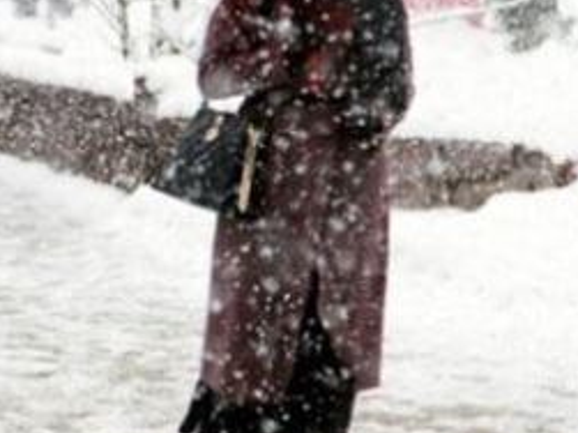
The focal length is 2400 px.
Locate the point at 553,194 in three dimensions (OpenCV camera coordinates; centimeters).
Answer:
(140, -12, 1286)

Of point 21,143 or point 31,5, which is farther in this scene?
point 31,5

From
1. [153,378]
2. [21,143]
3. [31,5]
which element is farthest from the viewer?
[31,5]

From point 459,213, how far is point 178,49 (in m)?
4.72

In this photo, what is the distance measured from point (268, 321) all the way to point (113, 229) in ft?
25.5

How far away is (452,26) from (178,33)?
20325 millimetres

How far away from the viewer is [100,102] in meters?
16.6

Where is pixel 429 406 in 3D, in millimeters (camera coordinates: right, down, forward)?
(524, 711, 9052)

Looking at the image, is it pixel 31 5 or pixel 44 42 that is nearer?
pixel 44 42

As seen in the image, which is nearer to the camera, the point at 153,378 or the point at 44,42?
the point at 153,378

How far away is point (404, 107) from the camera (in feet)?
22.6

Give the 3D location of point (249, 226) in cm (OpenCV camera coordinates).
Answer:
(-11, 3, 698)

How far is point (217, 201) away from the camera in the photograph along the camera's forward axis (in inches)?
273

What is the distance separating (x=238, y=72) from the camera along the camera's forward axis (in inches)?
271

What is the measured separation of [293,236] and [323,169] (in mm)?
210

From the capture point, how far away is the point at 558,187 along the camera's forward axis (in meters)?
13.0

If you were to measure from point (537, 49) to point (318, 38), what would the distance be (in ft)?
68.9

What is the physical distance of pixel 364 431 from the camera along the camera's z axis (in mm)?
8556

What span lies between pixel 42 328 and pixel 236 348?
416cm

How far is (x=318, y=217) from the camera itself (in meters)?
6.91

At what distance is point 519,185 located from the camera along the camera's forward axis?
1308 cm

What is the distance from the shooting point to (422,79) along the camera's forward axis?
1808 cm

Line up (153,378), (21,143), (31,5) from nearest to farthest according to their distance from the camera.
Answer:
(153,378), (21,143), (31,5)
